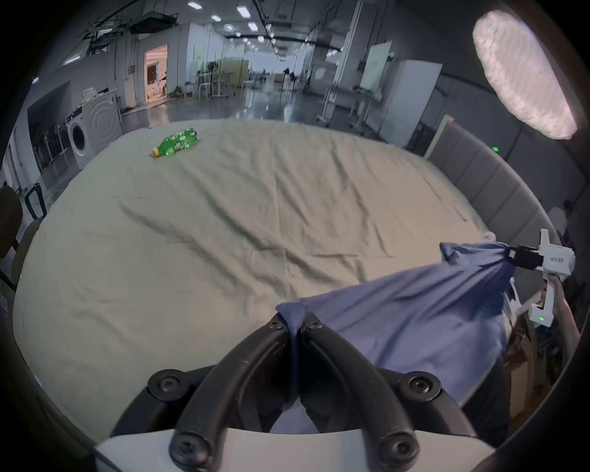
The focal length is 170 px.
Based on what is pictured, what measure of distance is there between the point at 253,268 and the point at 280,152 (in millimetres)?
423

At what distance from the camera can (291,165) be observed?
1.573 ft

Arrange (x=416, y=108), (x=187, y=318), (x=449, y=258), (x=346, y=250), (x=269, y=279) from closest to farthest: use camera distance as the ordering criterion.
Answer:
(x=187, y=318) < (x=269, y=279) < (x=346, y=250) < (x=449, y=258) < (x=416, y=108)

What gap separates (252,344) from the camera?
6.8 cm

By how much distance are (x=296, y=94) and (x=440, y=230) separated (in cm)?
649.2

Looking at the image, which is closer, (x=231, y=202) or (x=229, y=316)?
(x=229, y=316)

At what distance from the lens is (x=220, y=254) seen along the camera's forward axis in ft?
0.846

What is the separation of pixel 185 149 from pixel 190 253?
1.428 ft

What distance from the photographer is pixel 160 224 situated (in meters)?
0.265

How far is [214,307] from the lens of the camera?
206mm

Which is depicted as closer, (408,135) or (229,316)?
(229,316)

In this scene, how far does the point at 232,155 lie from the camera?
18.32 inches

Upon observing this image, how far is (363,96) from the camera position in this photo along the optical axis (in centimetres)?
242.1

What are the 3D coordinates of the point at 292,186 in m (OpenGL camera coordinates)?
(-0.007, 0.120, -0.409)

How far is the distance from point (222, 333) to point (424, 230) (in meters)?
0.554

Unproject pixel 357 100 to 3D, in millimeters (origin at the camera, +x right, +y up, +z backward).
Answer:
(1134, 2484, -2422)

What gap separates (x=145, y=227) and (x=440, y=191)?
117.6 cm

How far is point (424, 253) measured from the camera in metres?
0.367

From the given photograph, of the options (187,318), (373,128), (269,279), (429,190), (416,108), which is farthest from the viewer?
(373,128)

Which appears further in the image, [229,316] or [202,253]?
[202,253]

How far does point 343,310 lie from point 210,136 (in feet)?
2.315

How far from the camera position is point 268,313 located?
0.218 metres

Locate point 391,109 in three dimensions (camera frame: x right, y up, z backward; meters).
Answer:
(1.832, 2.438, -2.449)
